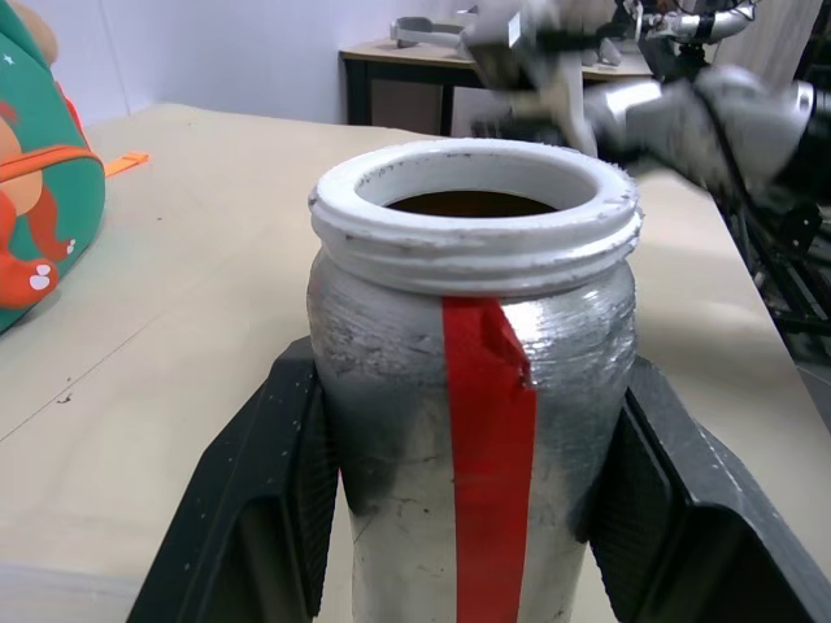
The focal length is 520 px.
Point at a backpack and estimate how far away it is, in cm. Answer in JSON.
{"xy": [49, 171], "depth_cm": 29.0}
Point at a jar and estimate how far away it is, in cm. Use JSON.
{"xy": [474, 334], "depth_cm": 5.7}
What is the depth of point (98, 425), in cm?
24.2
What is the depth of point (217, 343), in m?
0.30
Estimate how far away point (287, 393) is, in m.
0.07
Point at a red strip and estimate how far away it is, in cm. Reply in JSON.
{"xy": [488, 386], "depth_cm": 5.8}
